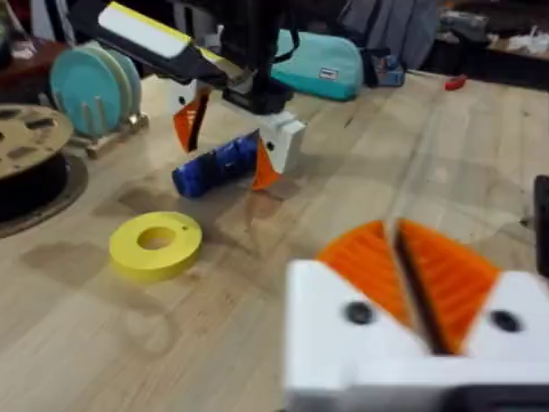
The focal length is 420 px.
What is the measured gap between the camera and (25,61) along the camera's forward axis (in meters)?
1.220

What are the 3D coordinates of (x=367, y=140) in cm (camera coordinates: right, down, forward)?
(14.3, -10.0, 63.4)

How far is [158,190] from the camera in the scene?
0.509m

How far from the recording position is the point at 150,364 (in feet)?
1.038

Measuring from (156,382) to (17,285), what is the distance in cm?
17.3

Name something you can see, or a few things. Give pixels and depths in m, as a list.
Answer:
- screwdriver [216, 169]: 0.502 m

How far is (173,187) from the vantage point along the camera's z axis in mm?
517

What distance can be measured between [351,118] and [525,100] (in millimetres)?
368

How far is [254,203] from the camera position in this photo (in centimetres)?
49.2

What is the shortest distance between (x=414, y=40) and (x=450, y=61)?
0.189m

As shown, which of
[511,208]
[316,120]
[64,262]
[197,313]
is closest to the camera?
[197,313]

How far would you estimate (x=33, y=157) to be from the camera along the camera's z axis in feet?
1.436

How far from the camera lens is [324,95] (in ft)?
2.514

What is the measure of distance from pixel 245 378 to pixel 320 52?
60.5cm

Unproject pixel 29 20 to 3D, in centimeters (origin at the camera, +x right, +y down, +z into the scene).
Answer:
(-144.3, -109.5, 250.7)

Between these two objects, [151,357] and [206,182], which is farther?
[206,182]

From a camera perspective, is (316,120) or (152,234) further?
(316,120)

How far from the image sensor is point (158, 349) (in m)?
0.328
